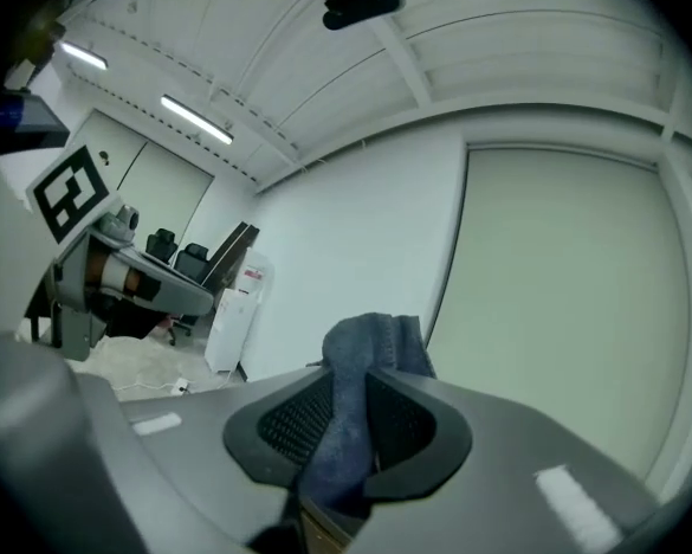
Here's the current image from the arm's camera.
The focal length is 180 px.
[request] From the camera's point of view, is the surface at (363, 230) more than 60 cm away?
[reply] Yes.
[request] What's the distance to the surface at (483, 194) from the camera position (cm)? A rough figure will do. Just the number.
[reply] 87
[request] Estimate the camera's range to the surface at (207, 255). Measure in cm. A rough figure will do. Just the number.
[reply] 217
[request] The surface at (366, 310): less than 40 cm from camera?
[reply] No.
